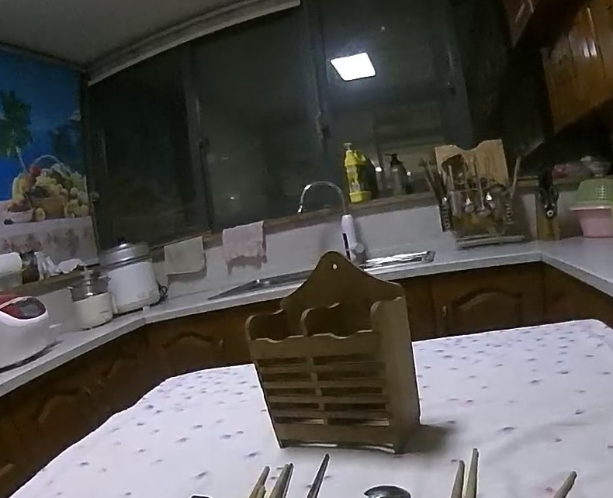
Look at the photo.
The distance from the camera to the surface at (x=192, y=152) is 2.43 m.
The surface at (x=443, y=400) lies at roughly 0.49 m from the camera.
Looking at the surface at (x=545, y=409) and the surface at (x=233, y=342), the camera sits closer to the surface at (x=545, y=409).
